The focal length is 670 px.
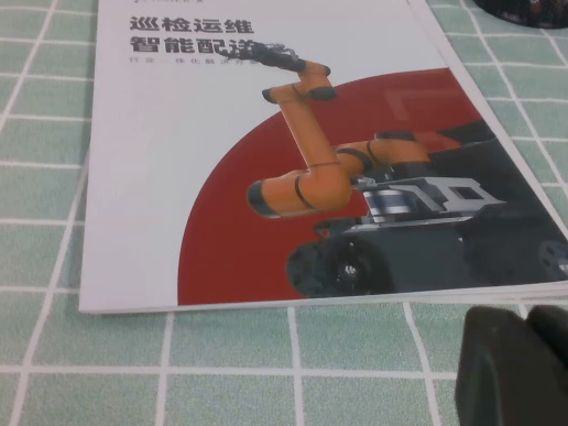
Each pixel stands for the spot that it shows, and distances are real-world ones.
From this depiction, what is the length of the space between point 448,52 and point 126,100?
0.685 feet

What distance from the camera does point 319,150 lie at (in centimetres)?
34.6

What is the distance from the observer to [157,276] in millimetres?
272

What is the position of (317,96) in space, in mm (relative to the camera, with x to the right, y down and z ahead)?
(19, -67, 385)

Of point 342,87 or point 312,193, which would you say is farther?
point 342,87

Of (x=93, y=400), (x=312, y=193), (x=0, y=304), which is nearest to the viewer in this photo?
(x=93, y=400)

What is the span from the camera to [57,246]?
0.283 m

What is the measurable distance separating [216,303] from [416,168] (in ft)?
0.439

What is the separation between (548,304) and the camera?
0.919 ft

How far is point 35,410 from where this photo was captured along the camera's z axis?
8.89 inches

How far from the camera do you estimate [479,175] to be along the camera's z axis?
1.115ft

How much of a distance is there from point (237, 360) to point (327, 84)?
203 millimetres

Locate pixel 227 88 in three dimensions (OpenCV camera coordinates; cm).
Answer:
(-3.3, -7.2, 38.5)

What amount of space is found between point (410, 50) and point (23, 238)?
27.0 cm

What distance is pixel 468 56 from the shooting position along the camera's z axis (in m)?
0.438

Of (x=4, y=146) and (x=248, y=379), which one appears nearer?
(x=248, y=379)

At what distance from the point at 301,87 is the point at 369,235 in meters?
0.127

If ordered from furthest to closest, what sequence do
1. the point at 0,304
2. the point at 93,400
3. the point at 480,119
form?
the point at 480,119 > the point at 0,304 > the point at 93,400

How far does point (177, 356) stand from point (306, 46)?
0.248 m

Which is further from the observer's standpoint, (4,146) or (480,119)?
(480,119)

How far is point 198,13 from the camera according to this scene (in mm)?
453

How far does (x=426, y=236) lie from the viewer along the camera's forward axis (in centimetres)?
30.3

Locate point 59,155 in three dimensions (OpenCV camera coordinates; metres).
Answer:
(-0.110, -0.028, 0.329)
